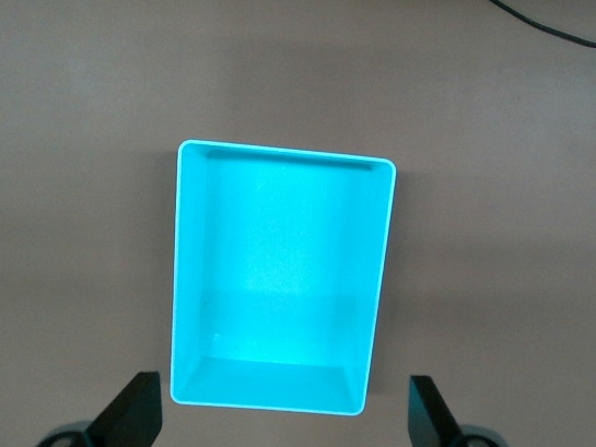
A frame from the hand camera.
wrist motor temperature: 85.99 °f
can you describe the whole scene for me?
a rectangular, bright blue plastic container sits near the middle of a smooth grey-brown surface, with nothing inside it. two black gripper fingers poke in from the bottom left and bottom right. a thin black cable crosses the top right corner.
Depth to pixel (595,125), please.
~549 millimetres
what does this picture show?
an empty bright blue plastic bin on a plain grey-brown surface, with two black gripper fingers at the bottom edge and a bit of black cable in the top right.
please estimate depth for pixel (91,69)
~547 millimetres
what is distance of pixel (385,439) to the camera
~632 millimetres
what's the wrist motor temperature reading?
85.99 °f
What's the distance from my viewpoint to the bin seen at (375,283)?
~486 millimetres
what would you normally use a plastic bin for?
it's for holding or sorting small items.
